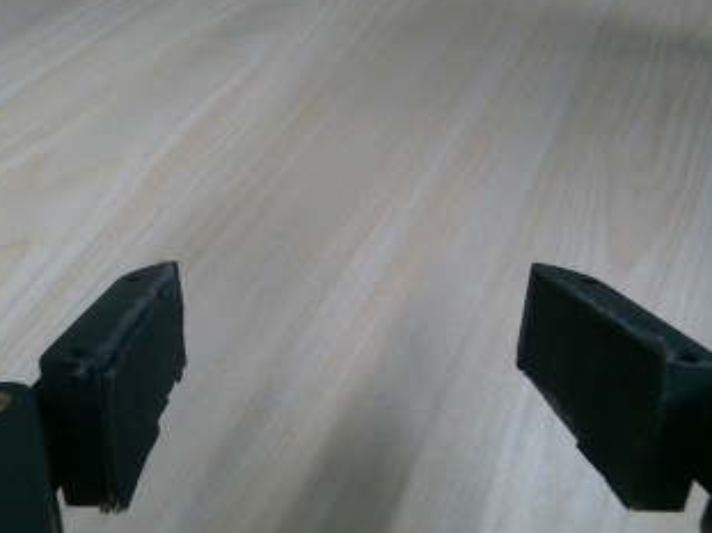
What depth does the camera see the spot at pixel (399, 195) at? 0.178 meters
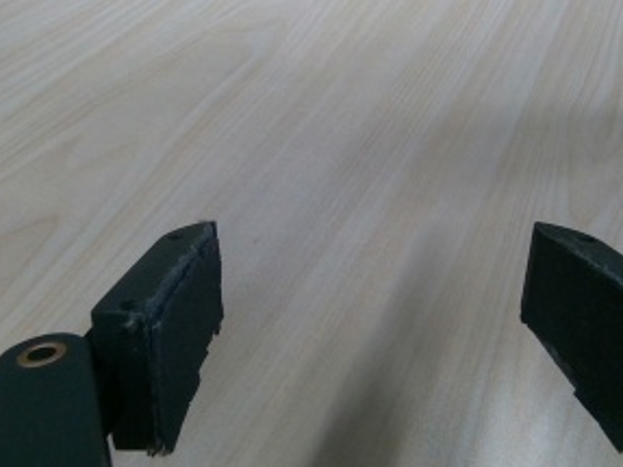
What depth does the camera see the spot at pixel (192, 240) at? 0.092 meters
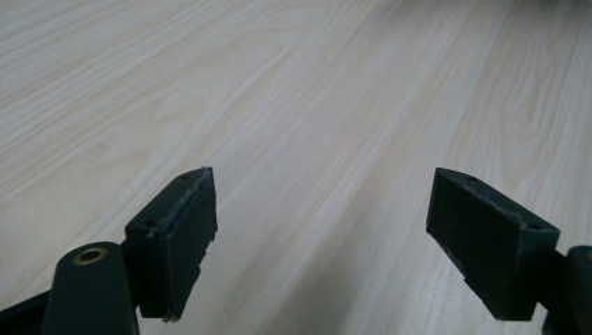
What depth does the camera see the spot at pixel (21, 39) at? 0.191 meters
